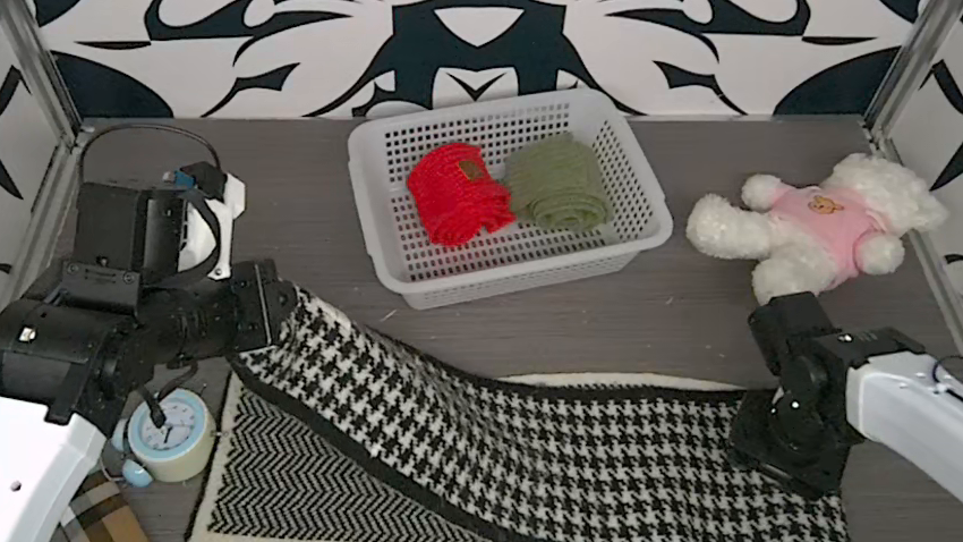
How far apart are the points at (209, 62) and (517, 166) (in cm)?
44.8
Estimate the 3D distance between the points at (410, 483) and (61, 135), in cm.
77.7
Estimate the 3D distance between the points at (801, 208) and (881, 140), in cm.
33.8
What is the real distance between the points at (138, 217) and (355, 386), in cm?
30.4
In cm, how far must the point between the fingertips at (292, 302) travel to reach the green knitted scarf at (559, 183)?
44.2
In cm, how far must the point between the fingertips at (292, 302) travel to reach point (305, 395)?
9.2
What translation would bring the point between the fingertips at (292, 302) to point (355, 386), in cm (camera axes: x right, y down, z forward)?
4.9, 7.9, 3.8
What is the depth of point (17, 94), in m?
1.15
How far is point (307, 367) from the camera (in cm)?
75.5
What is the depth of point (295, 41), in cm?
116.0
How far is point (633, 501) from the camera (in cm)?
85.2
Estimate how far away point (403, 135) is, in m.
1.09
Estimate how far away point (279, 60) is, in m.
1.19
